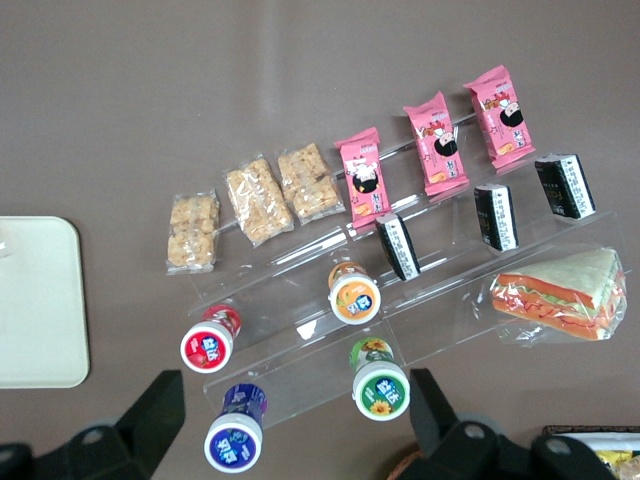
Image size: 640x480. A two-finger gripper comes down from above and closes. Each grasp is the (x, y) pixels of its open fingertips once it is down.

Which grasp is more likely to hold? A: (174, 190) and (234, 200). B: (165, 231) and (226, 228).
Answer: B

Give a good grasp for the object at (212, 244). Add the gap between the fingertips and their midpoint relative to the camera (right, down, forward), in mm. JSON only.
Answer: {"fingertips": [[166, 232], [224, 232]], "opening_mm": 83, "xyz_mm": [-184, -11, 549]}

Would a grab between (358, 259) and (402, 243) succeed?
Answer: No

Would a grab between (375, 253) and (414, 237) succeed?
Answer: Yes

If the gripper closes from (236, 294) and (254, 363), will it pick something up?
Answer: No

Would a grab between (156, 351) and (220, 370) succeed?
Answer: No

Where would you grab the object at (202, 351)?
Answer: [[184, 321], [240, 355]]

